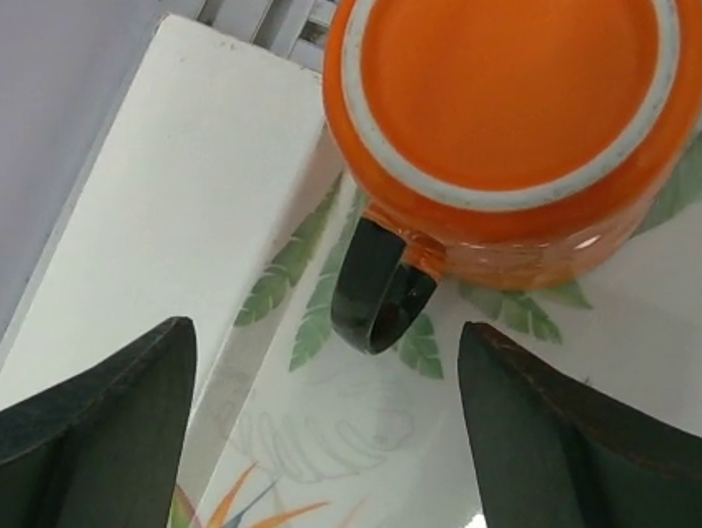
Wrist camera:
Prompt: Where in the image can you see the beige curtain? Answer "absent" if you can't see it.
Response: absent

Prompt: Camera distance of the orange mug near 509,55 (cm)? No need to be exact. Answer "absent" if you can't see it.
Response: It's 14 cm away.

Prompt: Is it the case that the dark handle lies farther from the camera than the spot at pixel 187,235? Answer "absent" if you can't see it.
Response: No

